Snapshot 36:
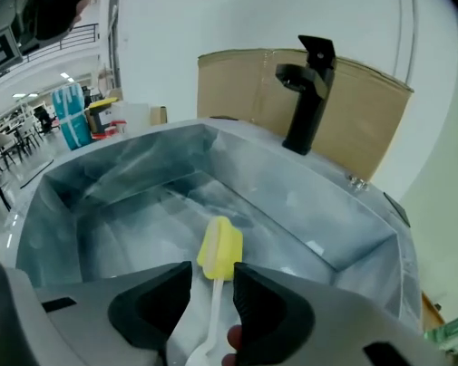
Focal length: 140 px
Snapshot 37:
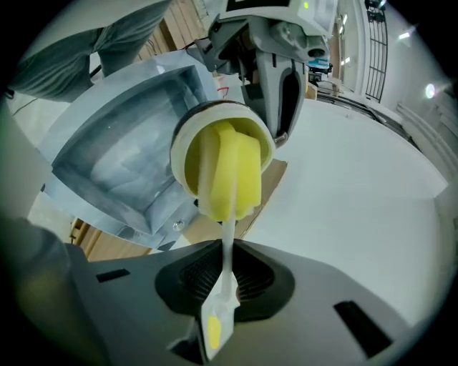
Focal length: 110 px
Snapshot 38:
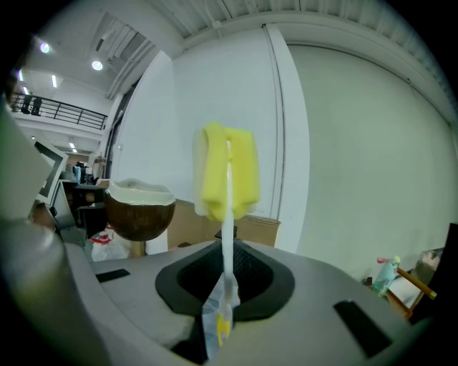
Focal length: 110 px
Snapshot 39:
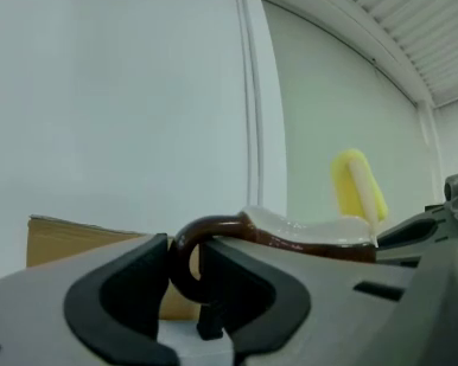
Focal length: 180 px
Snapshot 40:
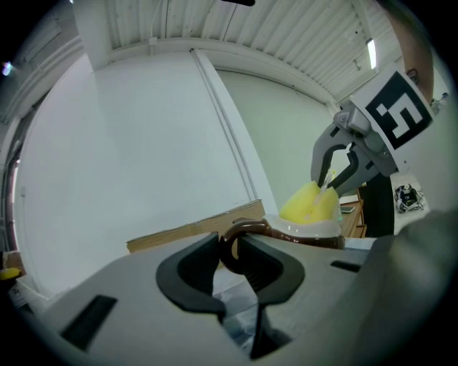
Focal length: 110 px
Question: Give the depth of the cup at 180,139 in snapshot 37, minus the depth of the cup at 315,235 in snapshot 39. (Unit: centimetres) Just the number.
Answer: -5.1

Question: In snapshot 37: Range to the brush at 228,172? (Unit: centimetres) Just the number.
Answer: 9.2

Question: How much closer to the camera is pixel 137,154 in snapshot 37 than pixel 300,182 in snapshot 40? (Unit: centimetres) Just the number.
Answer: 64.5

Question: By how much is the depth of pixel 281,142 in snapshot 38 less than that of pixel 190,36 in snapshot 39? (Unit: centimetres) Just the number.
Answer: 10.8

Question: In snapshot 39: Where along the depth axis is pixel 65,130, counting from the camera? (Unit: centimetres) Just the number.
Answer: 31.8

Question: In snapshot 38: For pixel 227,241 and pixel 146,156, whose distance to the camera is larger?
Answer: pixel 146,156

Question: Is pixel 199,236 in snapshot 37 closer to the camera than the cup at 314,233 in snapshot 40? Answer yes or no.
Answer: no

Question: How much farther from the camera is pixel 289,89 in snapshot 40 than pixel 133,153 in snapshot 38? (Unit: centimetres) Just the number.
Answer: 56.6

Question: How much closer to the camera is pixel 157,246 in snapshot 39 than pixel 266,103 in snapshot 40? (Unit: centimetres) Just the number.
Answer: 97.3

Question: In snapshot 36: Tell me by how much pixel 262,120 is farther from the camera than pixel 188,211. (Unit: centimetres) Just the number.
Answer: 10.6

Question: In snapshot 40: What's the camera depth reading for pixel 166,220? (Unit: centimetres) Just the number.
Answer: 37.6

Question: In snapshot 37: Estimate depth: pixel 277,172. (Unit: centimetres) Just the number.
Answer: 52.5

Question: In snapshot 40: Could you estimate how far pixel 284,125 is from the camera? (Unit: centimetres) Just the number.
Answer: 105.9

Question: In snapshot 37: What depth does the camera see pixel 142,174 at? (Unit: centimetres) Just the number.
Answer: 31.2

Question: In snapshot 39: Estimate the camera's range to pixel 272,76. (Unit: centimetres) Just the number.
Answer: 60.0

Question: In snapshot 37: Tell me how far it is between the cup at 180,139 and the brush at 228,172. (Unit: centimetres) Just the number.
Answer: 4.6

